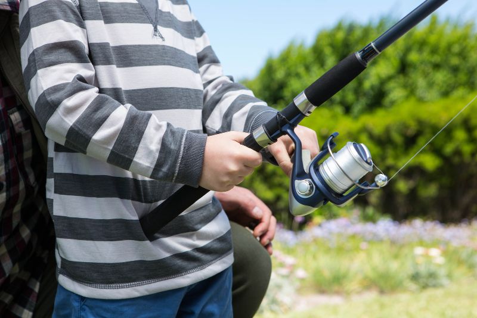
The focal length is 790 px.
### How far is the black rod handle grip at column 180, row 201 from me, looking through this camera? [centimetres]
104

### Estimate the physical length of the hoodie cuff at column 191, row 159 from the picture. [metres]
0.07

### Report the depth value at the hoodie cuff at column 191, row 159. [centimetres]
100

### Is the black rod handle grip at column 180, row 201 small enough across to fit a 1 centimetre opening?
No

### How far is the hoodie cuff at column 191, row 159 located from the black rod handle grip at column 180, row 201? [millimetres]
72

